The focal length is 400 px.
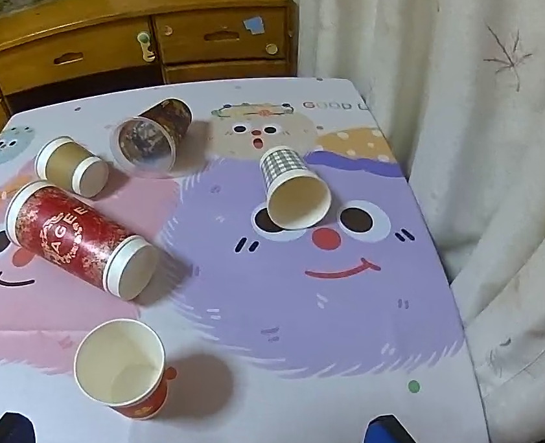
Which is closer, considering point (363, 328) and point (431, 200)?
point (363, 328)

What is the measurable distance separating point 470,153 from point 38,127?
2.326ft

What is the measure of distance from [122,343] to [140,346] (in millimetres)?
16

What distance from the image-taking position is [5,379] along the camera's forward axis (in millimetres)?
324

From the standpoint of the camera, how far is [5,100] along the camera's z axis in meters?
1.03

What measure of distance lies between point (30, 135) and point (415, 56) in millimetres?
667

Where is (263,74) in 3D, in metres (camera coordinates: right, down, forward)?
(-0.012, -0.435, 1.118)

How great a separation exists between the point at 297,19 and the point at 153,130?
0.70m

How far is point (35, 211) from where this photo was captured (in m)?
0.38

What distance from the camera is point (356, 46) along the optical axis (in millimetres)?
716

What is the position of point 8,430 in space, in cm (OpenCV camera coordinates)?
(-6.8, 5.2, 7.6)

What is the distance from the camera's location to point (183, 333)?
0.38 metres

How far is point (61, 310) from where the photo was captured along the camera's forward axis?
0.39m

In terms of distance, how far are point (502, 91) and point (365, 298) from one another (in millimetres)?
270

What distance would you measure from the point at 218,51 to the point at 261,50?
119mm

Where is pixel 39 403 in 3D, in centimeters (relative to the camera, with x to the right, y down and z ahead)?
(-22.8, 17.3, 31.2)

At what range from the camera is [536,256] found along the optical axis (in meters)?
0.28

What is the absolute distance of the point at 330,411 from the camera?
330mm

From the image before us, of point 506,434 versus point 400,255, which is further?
point 400,255

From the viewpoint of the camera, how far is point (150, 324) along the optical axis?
38.1 centimetres

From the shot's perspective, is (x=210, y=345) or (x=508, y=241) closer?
(x=508, y=241)
